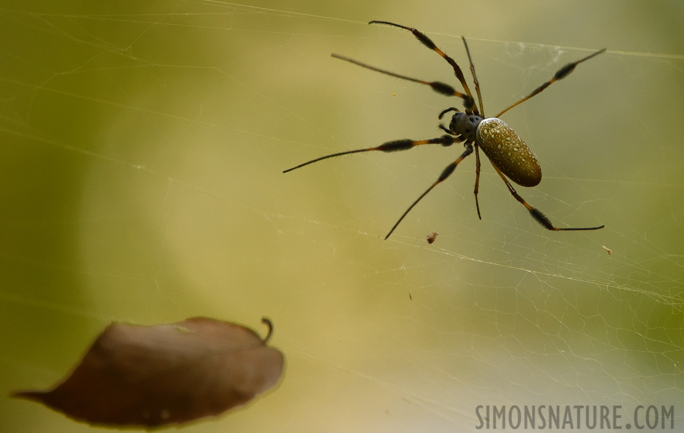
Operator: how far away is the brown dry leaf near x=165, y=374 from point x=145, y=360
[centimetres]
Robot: 0.7
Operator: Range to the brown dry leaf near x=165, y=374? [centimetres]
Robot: 13.9
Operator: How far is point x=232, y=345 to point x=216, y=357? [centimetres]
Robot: 0.7
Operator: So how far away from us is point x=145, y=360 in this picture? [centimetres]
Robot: 13.9
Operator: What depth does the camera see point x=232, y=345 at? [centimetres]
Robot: 15.3
